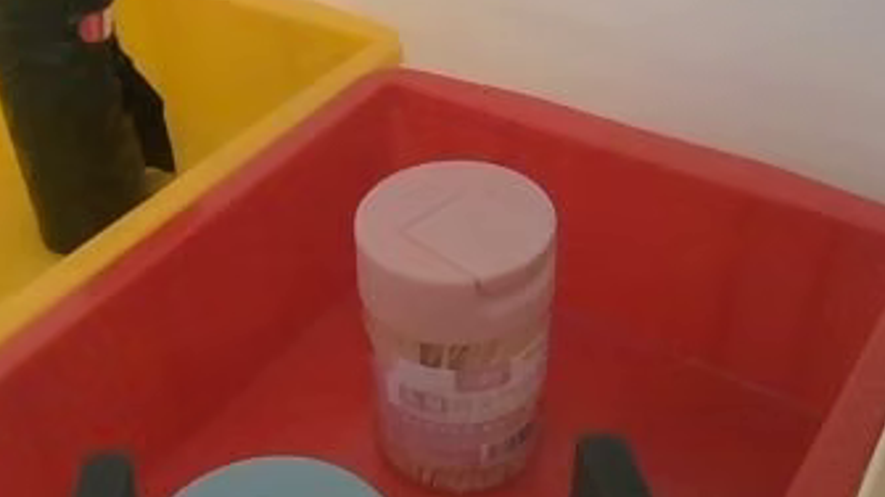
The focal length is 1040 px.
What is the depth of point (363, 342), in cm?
33.7
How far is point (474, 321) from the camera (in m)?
0.243
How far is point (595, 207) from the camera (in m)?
0.305
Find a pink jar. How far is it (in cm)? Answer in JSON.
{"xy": [453, 233], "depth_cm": 24.9}
